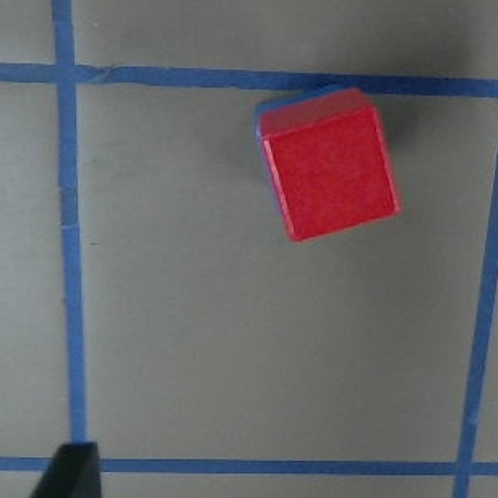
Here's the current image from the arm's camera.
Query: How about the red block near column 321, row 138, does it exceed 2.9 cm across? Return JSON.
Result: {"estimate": true}
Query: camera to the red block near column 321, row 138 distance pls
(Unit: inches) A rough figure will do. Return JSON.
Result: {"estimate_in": 12}
